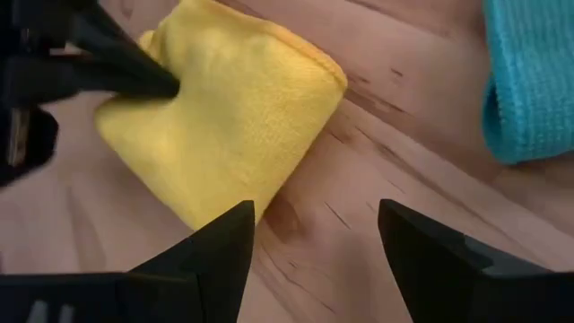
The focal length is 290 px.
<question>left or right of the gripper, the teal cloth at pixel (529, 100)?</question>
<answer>right</answer>
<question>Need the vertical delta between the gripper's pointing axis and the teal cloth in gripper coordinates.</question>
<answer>42 mm up</answer>
